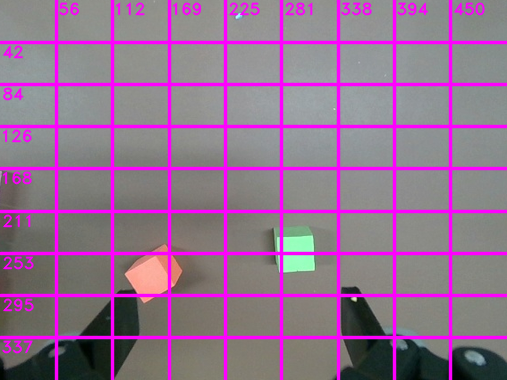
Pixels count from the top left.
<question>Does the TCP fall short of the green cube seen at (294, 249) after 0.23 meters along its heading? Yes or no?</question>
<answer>Yes</answer>
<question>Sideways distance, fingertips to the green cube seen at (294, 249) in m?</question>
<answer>The left-right offset of the green cube seen at (294, 249) with respect to the end effector is 0.06 meters right.</answer>
